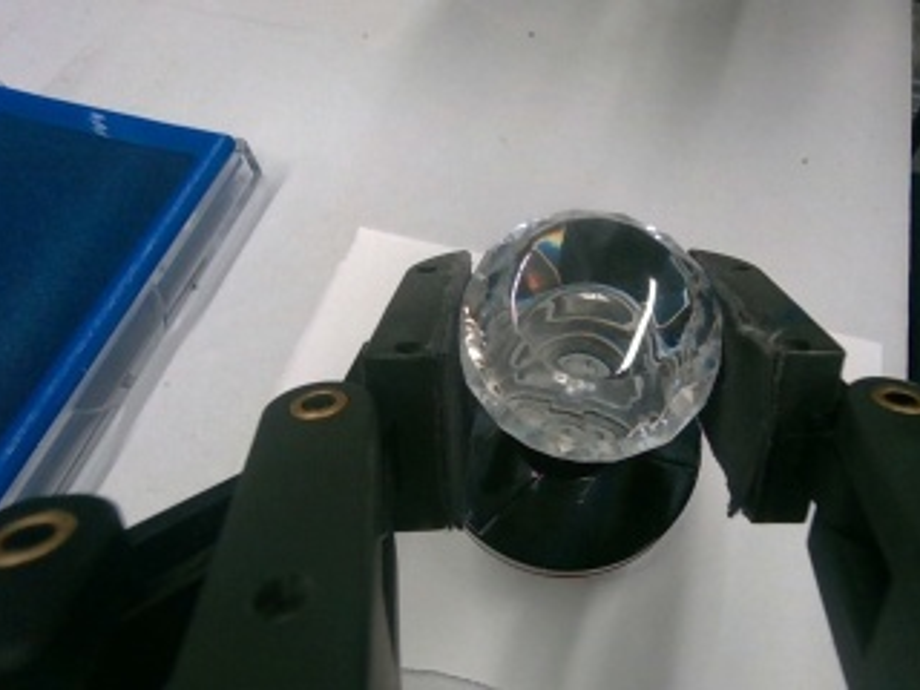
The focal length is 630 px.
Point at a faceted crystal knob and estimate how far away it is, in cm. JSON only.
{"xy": [590, 311], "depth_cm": 7.7}
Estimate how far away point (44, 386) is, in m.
0.14
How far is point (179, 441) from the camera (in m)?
0.15
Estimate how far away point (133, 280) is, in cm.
15.5
